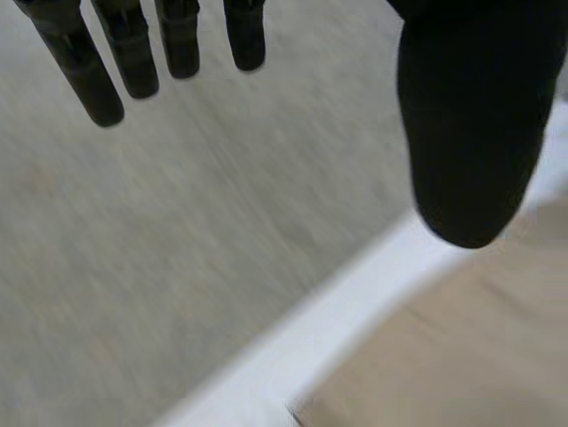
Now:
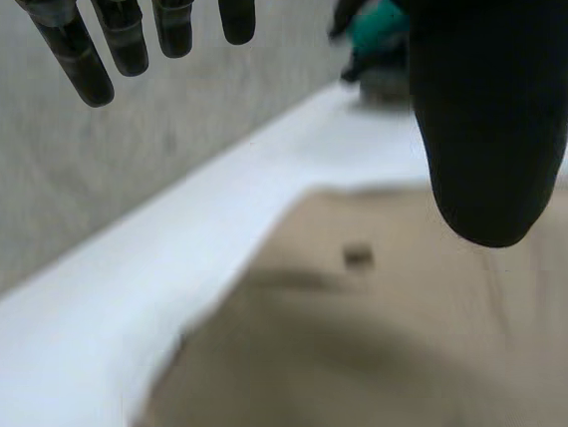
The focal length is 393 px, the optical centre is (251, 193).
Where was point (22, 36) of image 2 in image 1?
[256, 118]
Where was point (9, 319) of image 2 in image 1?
[274, 364]
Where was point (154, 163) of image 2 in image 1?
[368, 213]
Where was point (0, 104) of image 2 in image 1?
[244, 176]
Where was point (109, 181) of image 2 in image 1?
[330, 233]
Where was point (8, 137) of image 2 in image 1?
[251, 203]
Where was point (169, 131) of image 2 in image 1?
[378, 181]
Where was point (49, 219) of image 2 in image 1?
[285, 273]
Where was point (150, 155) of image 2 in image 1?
[363, 205]
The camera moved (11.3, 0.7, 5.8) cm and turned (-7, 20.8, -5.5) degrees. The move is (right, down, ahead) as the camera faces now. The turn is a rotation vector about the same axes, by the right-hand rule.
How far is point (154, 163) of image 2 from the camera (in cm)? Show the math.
Same point in image 1: (368, 213)
Lens distortion: small
Corrected for the turn = (368, 213) rotated by (7, -20.8, 5.5) degrees = (222, 169)
Shift in x = 222 - 154 = 68 px
Pixels from centre = 222 - 251 = -29 px
Depth = (focal length * move right - pixels from centre * move ahead) / shift = (393 * 11.3 - (-29) * 5.8) / 68 = (4440.9 - (-168.2)) / 68 = 4609.1 / 68 = 67.8 cm
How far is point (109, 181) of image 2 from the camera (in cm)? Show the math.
Same point in image 1: (330, 233)
Lens distortion: small
Corrected for the turn = (330, 233) rotated by (7, -20.8, 5.5) degrees = (184, 185)
Shift in x = 184 - 109 = 75 px
Pixels from centre = 184 - 251 = -67 px
Depth = (focal length * move right - pixels from centre * move ahead) / shift = (393 * 11.3 - (-67) * 5.8) / 75 = (4440.9 - (-388.6)) / 75 = 4829.5 / 75 = 64.4 cm
